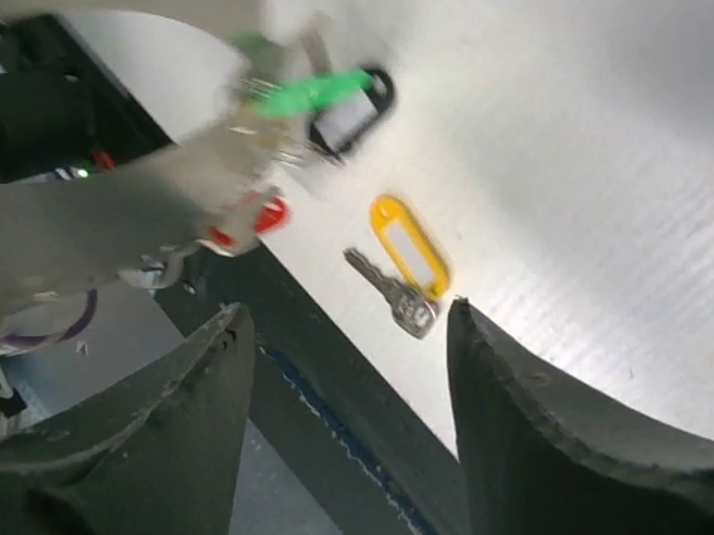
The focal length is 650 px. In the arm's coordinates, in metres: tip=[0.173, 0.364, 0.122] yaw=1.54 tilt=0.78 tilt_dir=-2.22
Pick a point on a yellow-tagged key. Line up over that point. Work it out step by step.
Yellow-tagged key: pixel (417, 260)
Where the gripper would land: (548, 180)
Gap right in the image: about -0.051 m
Gap up in the image: about -0.048 m
Image right, in the arm's axes = (cos(yaw), sin(yaw)) = (cos(1.54), sin(1.54)) = (0.031, 1.000)
Image up, in the arm's axes = (-sin(yaw), cos(yaw)) = (-1.000, 0.031)
Move = gap right * image right + gap up * image up = -0.051 * (0.031, 1.000) + (-0.048) * (-1.000, 0.031) = (0.046, -0.052) m
New position = tip + move = (0.173, 0.364) + (0.046, -0.052) = (0.219, 0.312) m
Distance to move = sqrt(0.046^2 + (-0.052)^2) = 0.069 m
Already lined up (within 0.02 m)? 0.069 >= 0.02, so no
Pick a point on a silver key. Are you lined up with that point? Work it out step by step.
Silver key: pixel (413, 310)
Where the gripper would land: (548, 180)
Gap right in the image: about -0.052 m
Gap up in the image: about -0.073 m
Image right, in the arm's axes = (cos(yaw), sin(yaw)) = (cos(1.54), sin(1.54)) = (0.031, 1.000)
Image up, in the arm's axes = (-sin(yaw), cos(yaw)) = (-1.000, 0.031)
Move = gap right * image right + gap up * image up = -0.052 * (0.031, 1.000) + (-0.073) * (-1.000, 0.031) = (0.071, -0.054) m
New position = tip + move = (0.173, 0.364) + (0.071, -0.054) = (0.244, 0.310) m
Distance to move = sqrt(0.071^2 + (-0.054)^2) = 0.089 m
Lined up (within 0.02 m)? 0.089 >= 0.02, so no
